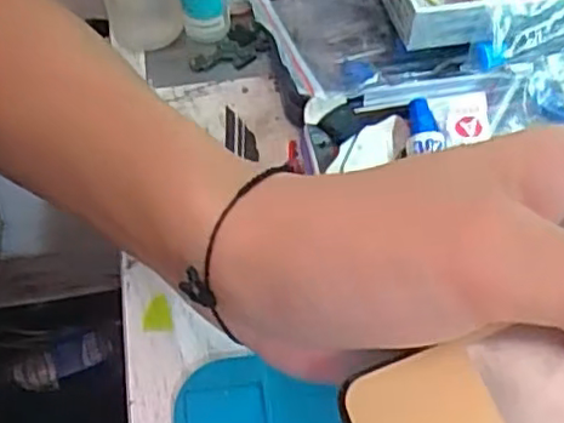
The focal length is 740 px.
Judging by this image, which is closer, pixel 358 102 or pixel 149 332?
pixel 149 332

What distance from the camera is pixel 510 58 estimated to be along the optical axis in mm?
307

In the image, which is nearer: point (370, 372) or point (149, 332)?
point (370, 372)

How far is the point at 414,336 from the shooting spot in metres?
0.183

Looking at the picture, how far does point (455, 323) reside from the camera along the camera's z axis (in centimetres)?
17.5

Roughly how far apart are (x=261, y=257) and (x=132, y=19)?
20.0cm

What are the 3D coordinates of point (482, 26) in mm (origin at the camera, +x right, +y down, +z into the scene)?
(83, -77, 304)

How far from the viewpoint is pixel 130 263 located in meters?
0.294

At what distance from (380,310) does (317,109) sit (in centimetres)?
14.2

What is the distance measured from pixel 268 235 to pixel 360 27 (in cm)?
18.2

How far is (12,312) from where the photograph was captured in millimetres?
1109

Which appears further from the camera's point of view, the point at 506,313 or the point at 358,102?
the point at 358,102

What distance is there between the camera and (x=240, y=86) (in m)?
0.348

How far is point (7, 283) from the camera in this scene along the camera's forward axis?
1072 mm

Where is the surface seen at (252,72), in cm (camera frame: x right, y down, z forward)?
(-1.4, -6.7, 35.1)

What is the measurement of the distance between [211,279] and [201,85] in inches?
6.58

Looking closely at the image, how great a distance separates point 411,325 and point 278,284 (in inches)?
1.38

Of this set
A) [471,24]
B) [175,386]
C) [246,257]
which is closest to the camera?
[246,257]

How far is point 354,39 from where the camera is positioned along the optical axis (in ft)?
1.109

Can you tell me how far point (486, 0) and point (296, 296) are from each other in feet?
0.562

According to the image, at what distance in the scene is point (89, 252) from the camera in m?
1.053

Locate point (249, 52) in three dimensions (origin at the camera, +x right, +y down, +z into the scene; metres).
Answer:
(-0.016, -0.078, 0.357)

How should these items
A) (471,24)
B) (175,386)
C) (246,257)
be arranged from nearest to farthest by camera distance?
(246,257)
(175,386)
(471,24)
